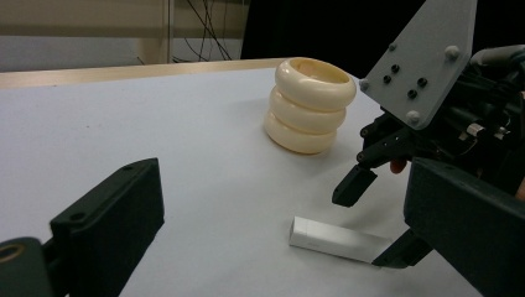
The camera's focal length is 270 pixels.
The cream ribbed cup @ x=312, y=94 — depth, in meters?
It's about 0.301 meters away.
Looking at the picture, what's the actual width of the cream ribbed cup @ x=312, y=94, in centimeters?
Roughly 9.7 centimeters.
